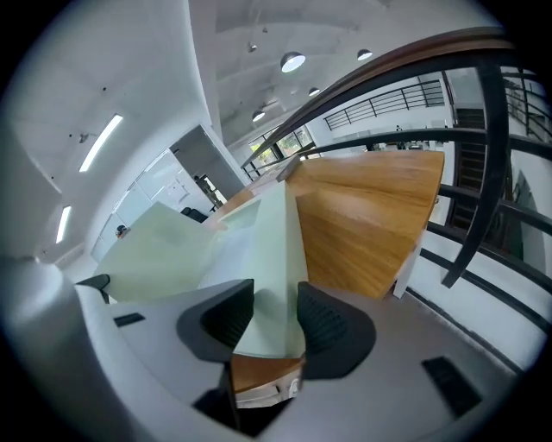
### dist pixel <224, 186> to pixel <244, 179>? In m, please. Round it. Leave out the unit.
3.34

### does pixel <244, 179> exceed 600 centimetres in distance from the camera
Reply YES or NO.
NO

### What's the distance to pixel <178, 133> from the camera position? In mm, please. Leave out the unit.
2136

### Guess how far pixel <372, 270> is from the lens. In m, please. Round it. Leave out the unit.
0.11

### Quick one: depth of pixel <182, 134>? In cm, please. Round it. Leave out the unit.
218

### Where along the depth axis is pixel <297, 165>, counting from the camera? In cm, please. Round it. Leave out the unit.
60

